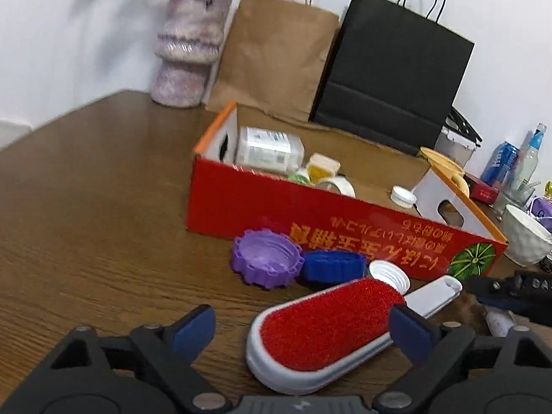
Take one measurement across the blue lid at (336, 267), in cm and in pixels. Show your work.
Physical size ≈ 5.1 cm
Endpoints: (303, 266), (366, 268)
Size in the image = sqrt((366 - 303)^2 + (268 - 266)^2) = 63 px
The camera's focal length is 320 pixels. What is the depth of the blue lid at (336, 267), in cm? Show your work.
Depth = focal length * physical size / size in the image = 320 * 5.1 / 63 = 25.9 cm
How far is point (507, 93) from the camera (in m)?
0.64
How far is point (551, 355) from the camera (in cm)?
6.6
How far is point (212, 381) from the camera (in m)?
0.16
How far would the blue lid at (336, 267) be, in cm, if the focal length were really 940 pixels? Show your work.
Depth = focal length * physical size / size in the image = 940 * 5.1 / 63 = 76.1 cm
